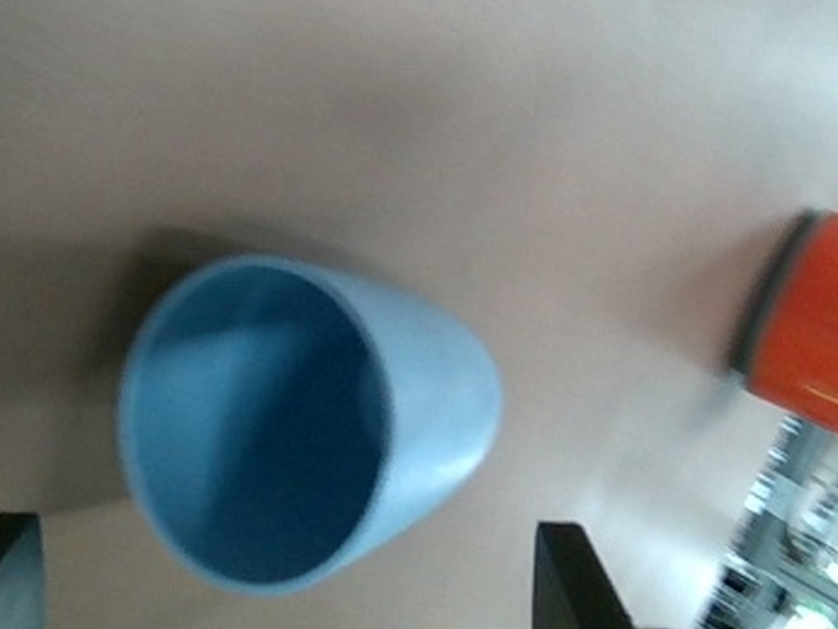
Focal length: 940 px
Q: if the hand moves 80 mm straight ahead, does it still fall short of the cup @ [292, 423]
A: Yes
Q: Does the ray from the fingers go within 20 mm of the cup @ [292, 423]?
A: Yes
